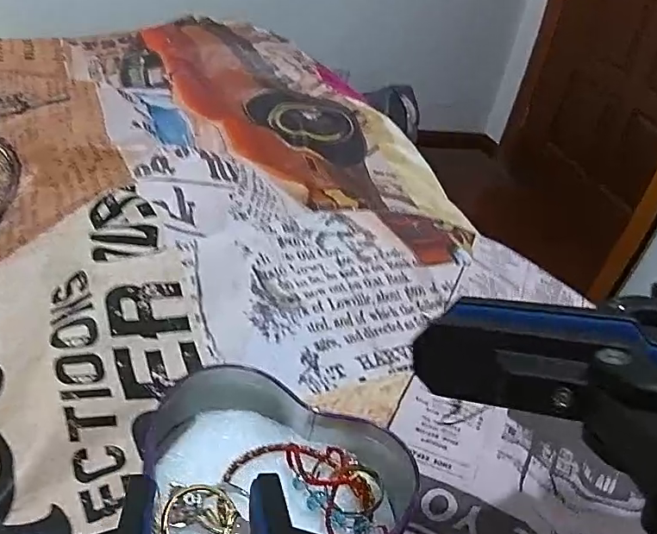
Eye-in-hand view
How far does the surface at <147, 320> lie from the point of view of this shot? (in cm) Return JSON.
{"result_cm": 24.4}
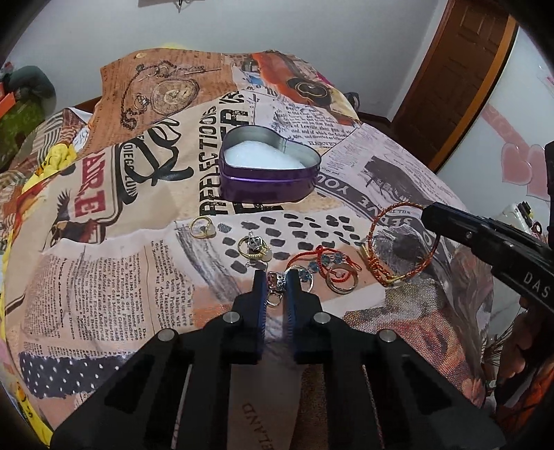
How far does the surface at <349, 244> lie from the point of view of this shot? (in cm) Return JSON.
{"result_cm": 17.0}
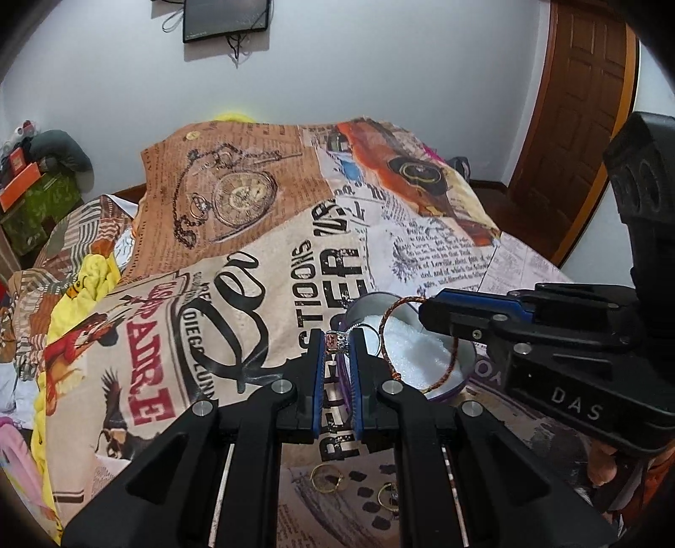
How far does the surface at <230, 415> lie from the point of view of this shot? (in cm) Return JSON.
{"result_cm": 6.5}
